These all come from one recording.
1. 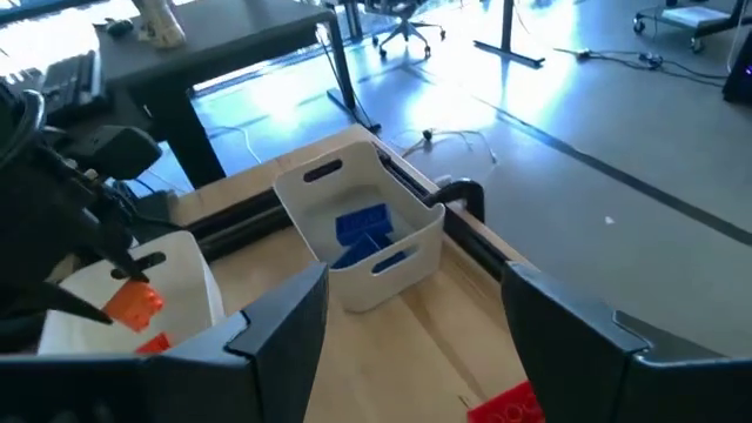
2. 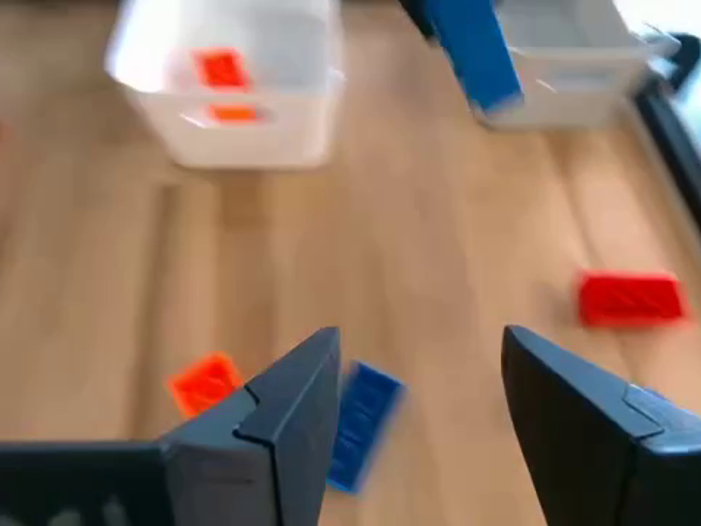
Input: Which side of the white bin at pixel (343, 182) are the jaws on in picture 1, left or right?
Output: right
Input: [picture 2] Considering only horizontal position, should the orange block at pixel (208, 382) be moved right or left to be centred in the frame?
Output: right
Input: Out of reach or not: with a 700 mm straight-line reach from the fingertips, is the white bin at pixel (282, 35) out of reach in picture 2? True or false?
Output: false
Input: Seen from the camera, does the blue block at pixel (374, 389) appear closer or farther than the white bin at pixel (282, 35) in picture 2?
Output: closer
